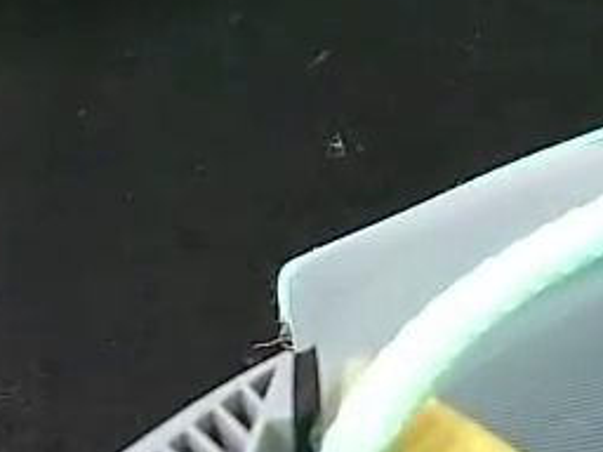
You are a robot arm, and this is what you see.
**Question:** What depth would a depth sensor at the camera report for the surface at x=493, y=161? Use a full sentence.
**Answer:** The surface at x=493, y=161 lies at roughly 13.3 inches from the camera.

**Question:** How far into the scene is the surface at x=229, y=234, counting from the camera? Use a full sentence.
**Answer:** The distance from the camera to the surface at x=229, y=234 is 13.1 inches.

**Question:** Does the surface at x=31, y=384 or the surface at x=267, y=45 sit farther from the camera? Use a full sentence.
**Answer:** Between the surface at x=267, y=45 and the surface at x=31, y=384, the one that lies farther from the camera is the surface at x=267, y=45.

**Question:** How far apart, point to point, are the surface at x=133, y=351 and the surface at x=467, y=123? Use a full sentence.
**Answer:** The estimated distance from the surface at x=467, y=123 to the surface at x=133, y=351 is 5.1 inches.

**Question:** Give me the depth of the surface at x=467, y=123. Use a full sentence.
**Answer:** Measured from the camera, the surface at x=467, y=123 is 13.8 inches away.

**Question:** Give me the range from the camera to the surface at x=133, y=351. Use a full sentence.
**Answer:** From where the picture was taken, the surface at x=133, y=351 is about 12.2 inches away.

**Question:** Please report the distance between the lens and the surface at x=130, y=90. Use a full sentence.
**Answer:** The distance from the camera to the surface at x=130, y=90 is 14.9 inches.

